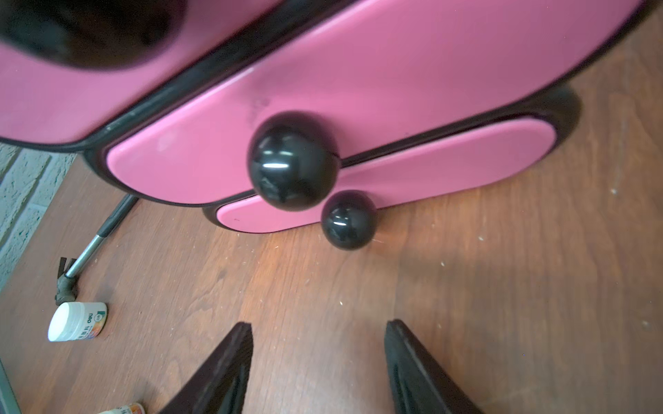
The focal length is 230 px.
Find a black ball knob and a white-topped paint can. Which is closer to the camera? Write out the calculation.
Black ball knob: at (293, 160), depth ≈ 6.6 cm
White-topped paint can: at (79, 318), depth ≈ 23.1 cm
Depths: 6.6 < 23.1
Closer to the camera: black ball knob
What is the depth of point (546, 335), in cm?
10.0
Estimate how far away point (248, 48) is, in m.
0.062
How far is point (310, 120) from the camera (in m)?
0.074
